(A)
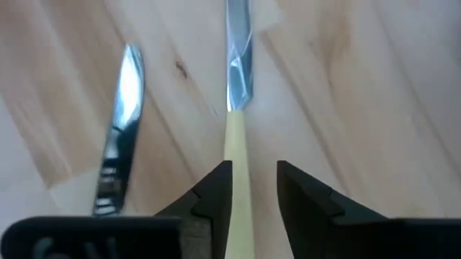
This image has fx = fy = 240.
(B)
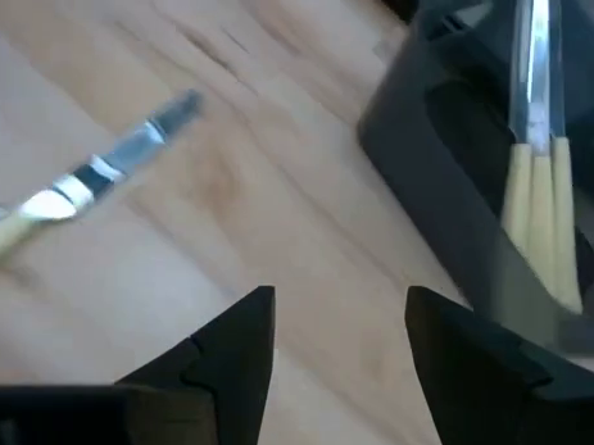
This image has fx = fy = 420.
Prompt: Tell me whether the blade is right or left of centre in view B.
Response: right

